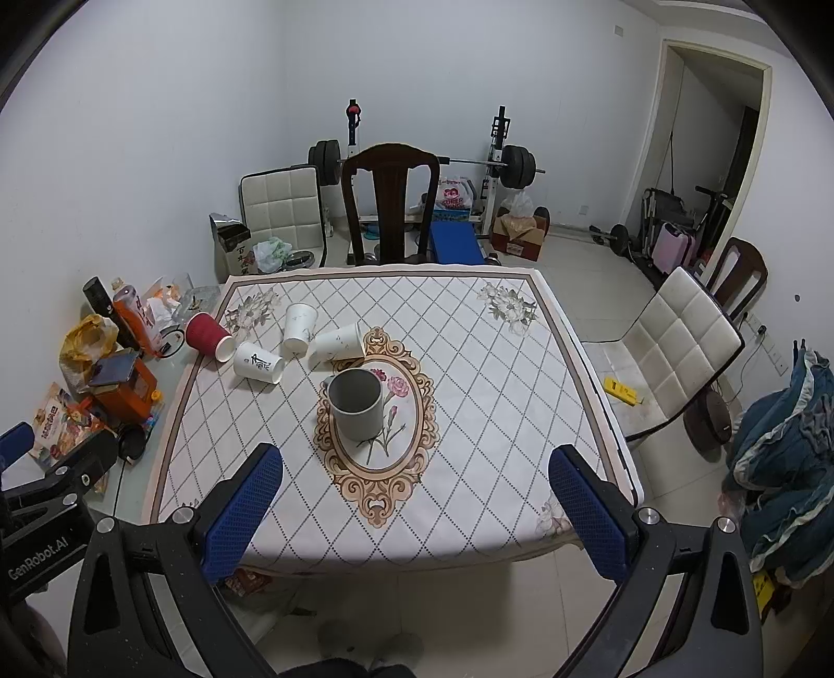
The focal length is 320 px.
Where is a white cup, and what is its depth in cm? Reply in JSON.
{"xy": [298, 326], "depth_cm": 62.2}
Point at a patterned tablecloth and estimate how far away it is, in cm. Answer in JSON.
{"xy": [469, 418], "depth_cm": 56.1}
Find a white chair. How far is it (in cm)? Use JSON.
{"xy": [673, 355], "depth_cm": 85.9}
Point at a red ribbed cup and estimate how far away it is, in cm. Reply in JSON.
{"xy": [209, 337], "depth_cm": 58.2}
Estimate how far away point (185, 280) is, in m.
0.744
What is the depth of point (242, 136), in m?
1.163
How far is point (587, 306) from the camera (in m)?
1.952
